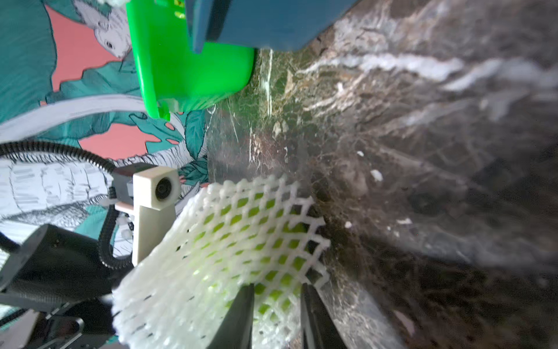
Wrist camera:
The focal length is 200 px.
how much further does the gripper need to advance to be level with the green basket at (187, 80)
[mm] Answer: Looking down the gripper's axis, the fingertips are behind the green basket at (187, 80) by 130 mm.
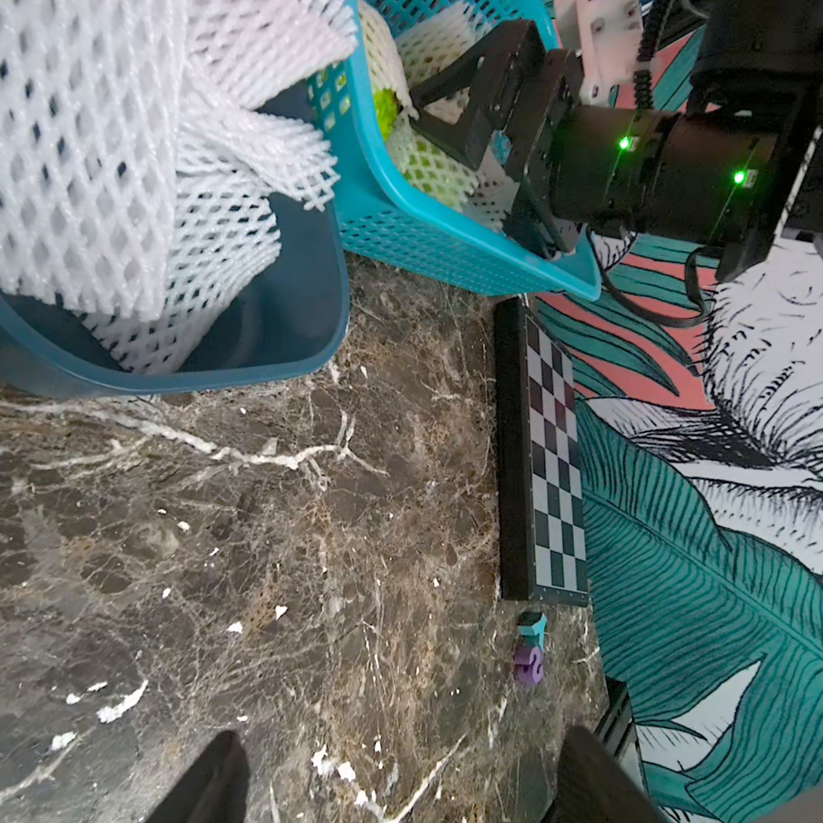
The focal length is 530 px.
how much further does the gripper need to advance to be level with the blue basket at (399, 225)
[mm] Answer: Looking down the gripper's axis, the fingertips are behind the blue basket at (399, 225) by 246 mm.
